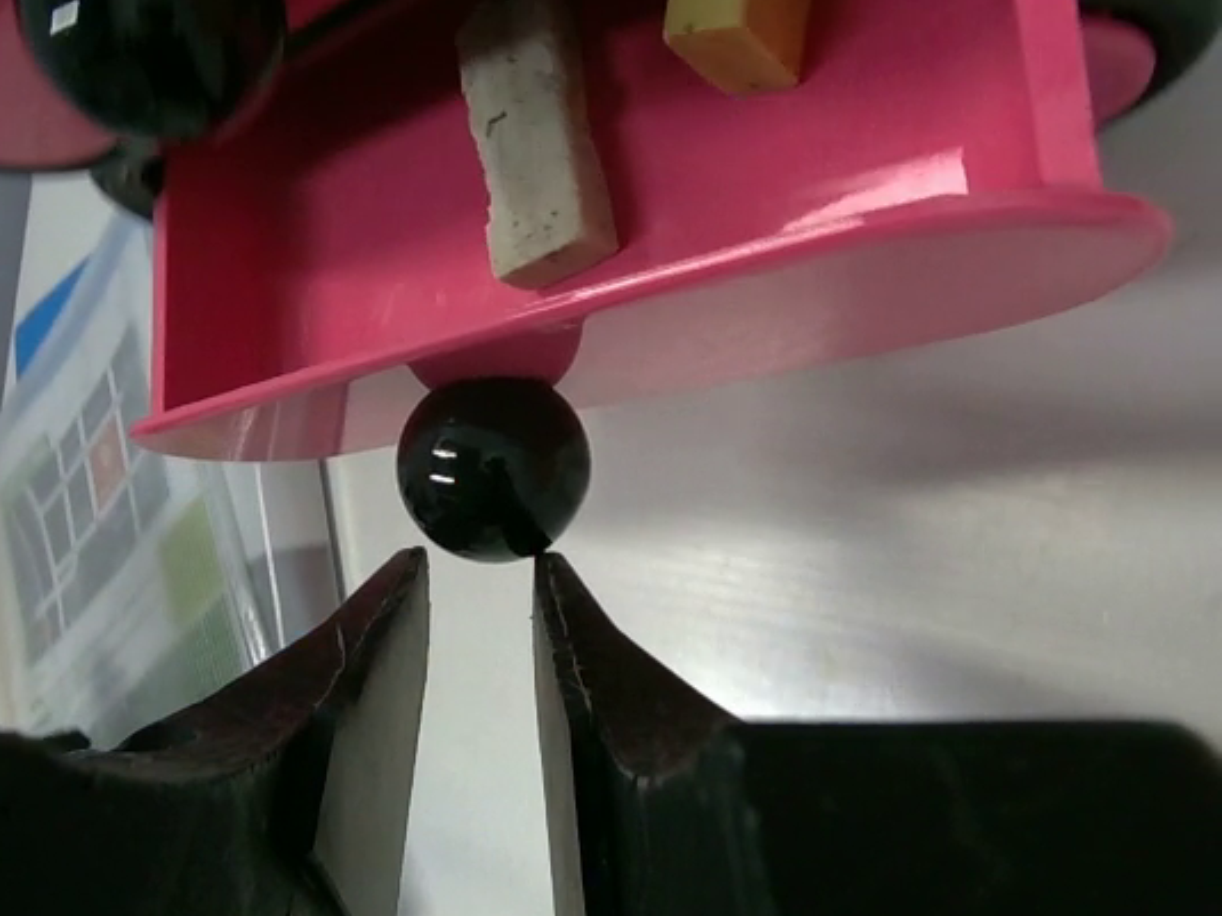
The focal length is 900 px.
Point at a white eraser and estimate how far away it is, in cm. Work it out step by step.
Location: (531, 138)
Edges: (475, 139), (585, 119)
Size in pixels = √((585 - 475)² + (139 - 119)²) = 112 px
True size ≈ 2.0 cm
Distance = focal length × true size / size in pixels = 900 × 2.0 / 112 = 16.1 cm
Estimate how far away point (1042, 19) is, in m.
0.088
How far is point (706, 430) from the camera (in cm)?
22.2
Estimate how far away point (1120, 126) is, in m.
0.171
